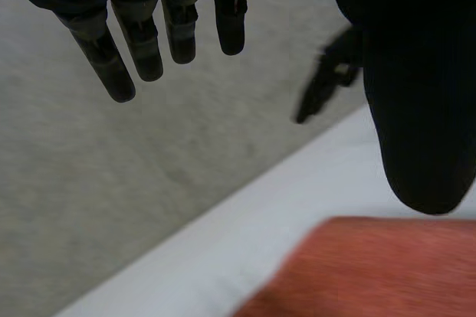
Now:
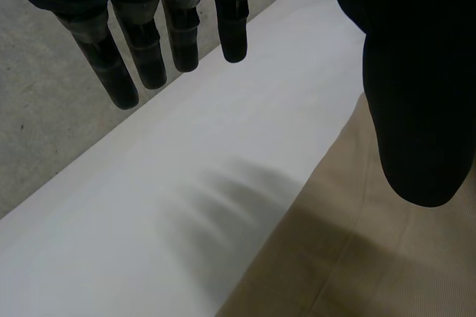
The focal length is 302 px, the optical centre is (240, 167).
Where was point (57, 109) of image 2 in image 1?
[107, 228]
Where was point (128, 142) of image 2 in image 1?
[162, 271]
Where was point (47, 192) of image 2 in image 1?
[78, 312]
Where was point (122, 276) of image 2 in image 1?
out of view
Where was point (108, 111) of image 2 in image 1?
[151, 231]
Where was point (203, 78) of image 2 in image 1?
[242, 211]
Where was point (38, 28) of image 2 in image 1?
[107, 160]
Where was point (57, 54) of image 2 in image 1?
[118, 180]
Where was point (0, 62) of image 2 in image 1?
[71, 186]
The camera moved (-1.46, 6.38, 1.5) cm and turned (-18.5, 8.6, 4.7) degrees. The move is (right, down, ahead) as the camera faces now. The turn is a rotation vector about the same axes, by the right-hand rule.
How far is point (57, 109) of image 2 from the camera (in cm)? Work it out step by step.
Same point in image 1: (107, 228)
Lens distortion: small
Corrected for the turn = (107, 228) rotated by (18.5, -8.6, -4.7) degrees = (54, 144)
Shift in y = 144 - 109 = 35 px
Pixels from centre = 144 - 167 = -23 px
Depth = (focal length * move down - pixels from centre * move ahead) / shift = (302 * 6.38 - (-23) * 1.5) / 35 = (1926.76 - (-34.5)) / 35 = 1961.26 / 35 = 56.0 cm
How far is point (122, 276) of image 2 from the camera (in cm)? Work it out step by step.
Same point in image 1: out of view, so can't triangulate
Estimated depth: about 24.4 cm
